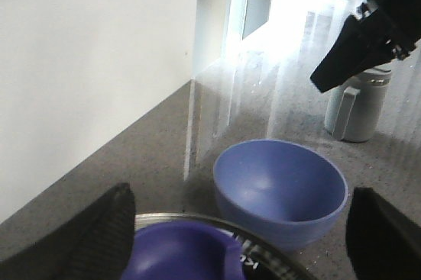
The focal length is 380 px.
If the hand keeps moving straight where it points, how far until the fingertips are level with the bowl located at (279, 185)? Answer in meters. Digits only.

0.305

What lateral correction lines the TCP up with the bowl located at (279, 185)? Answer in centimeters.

right by 4.7

